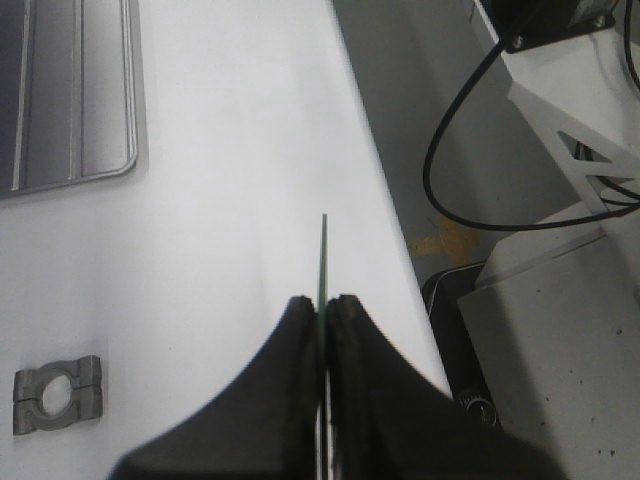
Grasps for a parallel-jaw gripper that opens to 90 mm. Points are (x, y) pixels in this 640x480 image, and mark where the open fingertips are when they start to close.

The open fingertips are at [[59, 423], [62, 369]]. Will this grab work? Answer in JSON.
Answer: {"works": false, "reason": "too_narrow"}

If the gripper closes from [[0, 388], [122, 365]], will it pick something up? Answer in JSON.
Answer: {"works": true}

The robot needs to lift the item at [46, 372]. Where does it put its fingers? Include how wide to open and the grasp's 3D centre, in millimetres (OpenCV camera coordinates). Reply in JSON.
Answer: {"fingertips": [[60, 449], [62, 346]], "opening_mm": 64, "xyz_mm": [-166, 113, 316]}

